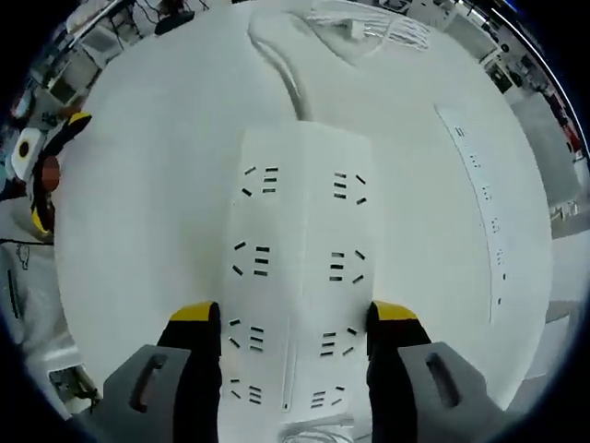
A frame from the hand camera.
Could you check if the spot at pixel column 254, row 246 is closer to the camera than 0.06 meters? Answer yes or no.
No
How far is it from the spot at pixel column 169, row 113 over to the spot at pixel column 136, row 231? Tell me briefly.
0.120 meters
How far from the camera would you say the spot at pixel column 172, row 301 is? Tell me briefly.
The camera is 0.120 meters from the spot at pixel column 172, row 301.
Measure the spot at pixel column 172, row 301 to the spot at pixel column 231, row 76, straight line. Tell me briefly.
I'd say 0.220 meters.
Along the viewing direction, how far away is the spot at pixel column 387, row 162? Tell me briefly.
I'd say 0.145 meters.
What is the distance between the spot at pixel column 254, row 246 and the spot at pixel column 448, row 278, measured point to point? Tell me briefly.
I'd say 0.169 meters.
